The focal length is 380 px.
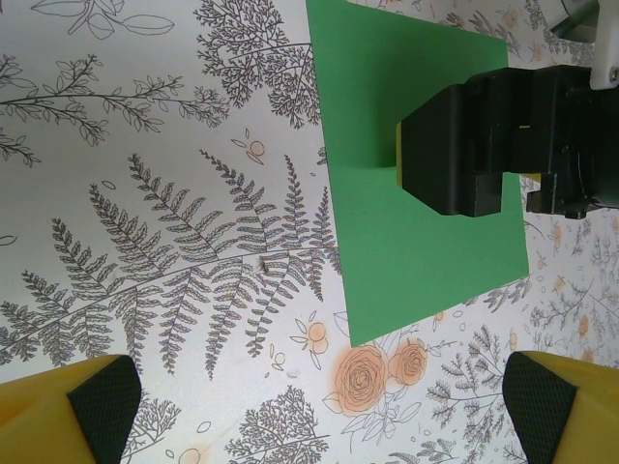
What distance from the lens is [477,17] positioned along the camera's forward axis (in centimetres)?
28.5

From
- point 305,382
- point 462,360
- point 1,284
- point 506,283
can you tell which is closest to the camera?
point 1,284

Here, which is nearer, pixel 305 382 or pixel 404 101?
pixel 305 382

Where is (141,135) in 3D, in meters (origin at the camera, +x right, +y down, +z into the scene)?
(-0.071, -0.040, 0.156)

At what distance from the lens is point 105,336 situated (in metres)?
0.147

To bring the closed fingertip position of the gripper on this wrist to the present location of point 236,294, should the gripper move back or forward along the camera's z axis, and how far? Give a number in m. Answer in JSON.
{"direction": "forward", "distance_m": 0.083}

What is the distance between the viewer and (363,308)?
219 mm

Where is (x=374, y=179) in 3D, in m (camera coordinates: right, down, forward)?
(0.037, -0.032, 0.225)

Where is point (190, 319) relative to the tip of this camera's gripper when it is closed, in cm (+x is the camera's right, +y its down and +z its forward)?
(-5.6, 0.4, 7.1)

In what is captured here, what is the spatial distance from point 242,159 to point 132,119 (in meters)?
0.049

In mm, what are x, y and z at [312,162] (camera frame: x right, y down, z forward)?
(0, -37, 202)

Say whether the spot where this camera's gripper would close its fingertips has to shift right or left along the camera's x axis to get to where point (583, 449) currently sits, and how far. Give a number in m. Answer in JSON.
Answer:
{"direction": "right", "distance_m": 0.047}

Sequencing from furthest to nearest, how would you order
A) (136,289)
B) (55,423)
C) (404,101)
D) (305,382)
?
(404,101)
(305,382)
(136,289)
(55,423)

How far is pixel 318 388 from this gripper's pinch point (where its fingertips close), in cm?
11.8

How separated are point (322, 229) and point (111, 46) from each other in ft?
0.411

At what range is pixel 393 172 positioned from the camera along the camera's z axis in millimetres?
234

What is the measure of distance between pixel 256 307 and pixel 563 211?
0.474 ft

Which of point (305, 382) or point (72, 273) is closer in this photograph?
point (72, 273)

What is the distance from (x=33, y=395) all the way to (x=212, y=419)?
113mm

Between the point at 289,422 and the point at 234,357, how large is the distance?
0.160ft

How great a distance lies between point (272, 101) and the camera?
0.189 metres

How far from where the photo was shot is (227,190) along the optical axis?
0.175 metres

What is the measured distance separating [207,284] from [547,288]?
0.310 metres

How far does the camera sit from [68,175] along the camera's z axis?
5.56 inches

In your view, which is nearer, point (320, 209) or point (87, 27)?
point (87, 27)

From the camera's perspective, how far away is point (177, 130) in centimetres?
16.3

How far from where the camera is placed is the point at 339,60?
0.212 m
